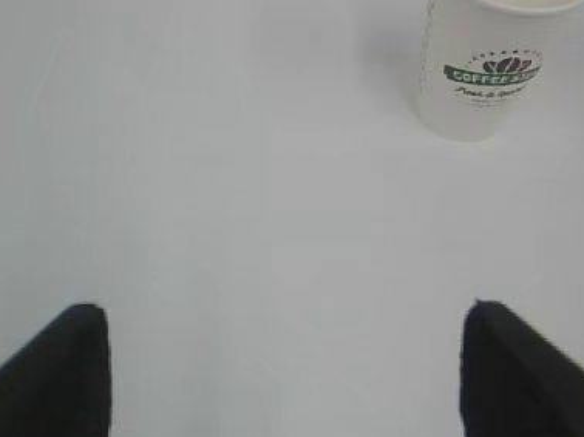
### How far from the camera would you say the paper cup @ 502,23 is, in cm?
37.7 cm

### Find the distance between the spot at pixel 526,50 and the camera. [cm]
39.6 cm

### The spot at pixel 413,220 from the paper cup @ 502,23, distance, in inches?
4.7 in

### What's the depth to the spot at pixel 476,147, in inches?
18.6 in

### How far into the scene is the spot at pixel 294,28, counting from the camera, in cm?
51.9 cm

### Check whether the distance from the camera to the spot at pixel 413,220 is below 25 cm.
nope

